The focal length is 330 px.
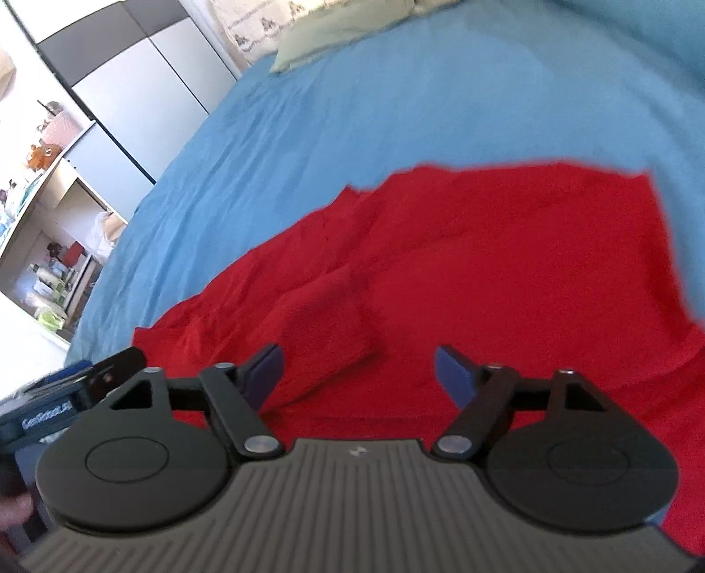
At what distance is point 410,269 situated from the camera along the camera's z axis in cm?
24.5

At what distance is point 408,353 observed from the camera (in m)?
0.214

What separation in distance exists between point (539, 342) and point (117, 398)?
0.683ft

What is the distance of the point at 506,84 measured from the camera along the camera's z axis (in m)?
0.325

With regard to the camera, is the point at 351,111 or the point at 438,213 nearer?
the point at 438,213

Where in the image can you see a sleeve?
(322,326)

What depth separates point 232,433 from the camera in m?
0.060

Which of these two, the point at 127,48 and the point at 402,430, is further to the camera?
the point at 127,48

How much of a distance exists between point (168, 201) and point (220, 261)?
34.4 cm

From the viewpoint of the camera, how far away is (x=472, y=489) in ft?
0.148

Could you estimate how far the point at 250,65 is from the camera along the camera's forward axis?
46.42 inches

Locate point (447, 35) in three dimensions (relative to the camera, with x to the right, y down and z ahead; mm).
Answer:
(174, -471, 491)

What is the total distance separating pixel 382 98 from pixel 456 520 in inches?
19.17

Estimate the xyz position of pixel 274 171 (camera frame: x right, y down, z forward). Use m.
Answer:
(-0.116, -0.149, 0.432)

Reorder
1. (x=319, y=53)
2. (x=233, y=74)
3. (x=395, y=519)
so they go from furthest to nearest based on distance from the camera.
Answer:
(x=233, y=74) > (x=319, y=53) > (x=395, y=519)

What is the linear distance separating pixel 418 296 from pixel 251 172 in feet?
1.182

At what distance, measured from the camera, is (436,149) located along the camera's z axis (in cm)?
30.7

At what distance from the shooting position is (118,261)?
21.26 inches
